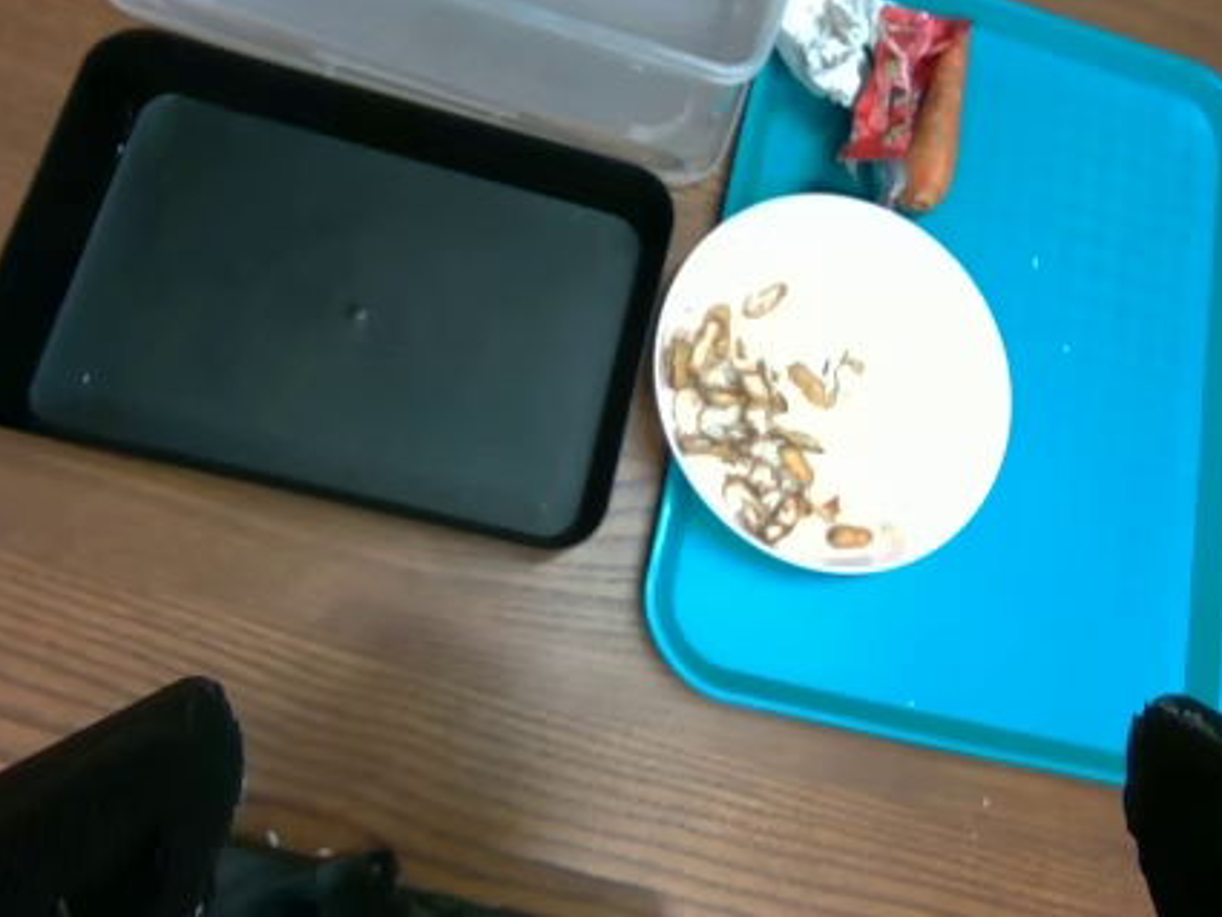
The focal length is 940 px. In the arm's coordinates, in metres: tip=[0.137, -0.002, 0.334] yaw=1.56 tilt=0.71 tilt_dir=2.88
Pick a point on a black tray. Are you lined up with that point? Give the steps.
Black tray: pixel (323, 288)
Going straight down, the gripper lands at: (522, 643)
Gap right in the image: about -0.102 m
Gap up in the image: about 0.161 m
Image right, in the arm's axes = (cos(yaw), sin(yaw)) = (cos(1.56), sin(1.56)) = (0.011, 1.000)
Image up, in the arm's axes = (-sin(yaw), cos(yaw)) = (-1.000, 0.011)
Move = gap right * image right + gap up * image up = -0.102 * (0.011, 1.000) + 0.161 * (-1.000, 0.011) = (-0.162, -0.100) m
New position = tip + move = (0.137, -0.002) + (-0.162, -0.100) = (-0.025, -0.102) m
Distance to move = sqrt((-0.162)^2 + (-0.100)^2) = 0.190 m
Lined up (within 0.02 m)? 0.190 >= 0.02, so no
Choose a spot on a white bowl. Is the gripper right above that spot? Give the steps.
White bowl: pixel (887, 303)
Going straight down, the gripper lands at: (522, 643)
Gap right in the image: about 0.173 m
Gap up in the image: about 0.170 m
Image right, in the arm's axes = (cos(yaw), sin(yaw)) = (cos(1.56), sin(1.56)) = (0.011, 1.000)
Image up, in the arm's axes = (-sin(yaw), cos(yaw)) = (-1.000, 0.011)
Move = gap right * image right + gap up * image up = 0.173 * (0.011, 1.000) + 0.170 * (-1.000, 0.011) = (-0.168, 0.175) m
New position = tip + move = (0.137, -0.002) + (-0.168, 0.175) = (-0.031, 0.173) m
Distance to move = sqrt((-0.168)^2 + 0.175^2) = 0.243 m
Lined up (within 0.02 m)? 0.243 >= 0.02, so no
